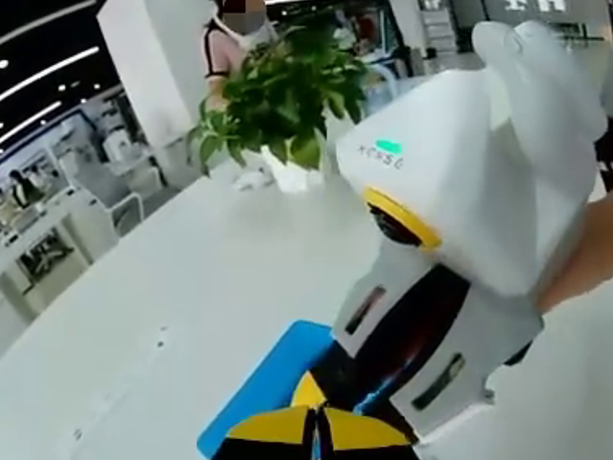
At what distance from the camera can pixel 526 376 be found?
0.25 metres

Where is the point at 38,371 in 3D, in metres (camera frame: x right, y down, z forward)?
(-0.576, 0.295, 0.516)

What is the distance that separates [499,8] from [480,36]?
6.01 metres

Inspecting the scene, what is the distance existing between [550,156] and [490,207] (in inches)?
0.81

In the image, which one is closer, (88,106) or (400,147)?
(400,147)

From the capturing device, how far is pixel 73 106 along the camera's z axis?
3.87 meters

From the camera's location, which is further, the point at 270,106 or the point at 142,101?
the point at 142,101

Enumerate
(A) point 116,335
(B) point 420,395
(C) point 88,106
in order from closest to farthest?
(B) point 420,395
(A) point 116,335
(C) point 88,106

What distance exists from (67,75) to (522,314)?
5463 millimetres

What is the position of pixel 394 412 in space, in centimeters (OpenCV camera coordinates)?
(3.6, 7.5, 12.4)

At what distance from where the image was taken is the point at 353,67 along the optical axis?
642mm

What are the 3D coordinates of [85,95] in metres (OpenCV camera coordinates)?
(-3.207, -1.961, 3.921)

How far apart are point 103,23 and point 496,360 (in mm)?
3993

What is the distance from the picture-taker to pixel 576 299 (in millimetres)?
288

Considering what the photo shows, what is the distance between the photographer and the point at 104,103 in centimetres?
412.7

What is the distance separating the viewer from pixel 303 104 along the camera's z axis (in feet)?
2.00

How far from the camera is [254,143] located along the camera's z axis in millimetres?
647

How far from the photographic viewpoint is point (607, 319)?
248mm

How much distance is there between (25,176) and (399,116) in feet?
17.06

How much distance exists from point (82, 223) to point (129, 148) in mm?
1110

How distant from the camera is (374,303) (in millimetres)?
152

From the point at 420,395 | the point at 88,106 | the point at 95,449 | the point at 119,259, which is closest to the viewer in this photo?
the point at 420,395

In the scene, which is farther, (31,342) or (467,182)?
(31,342)
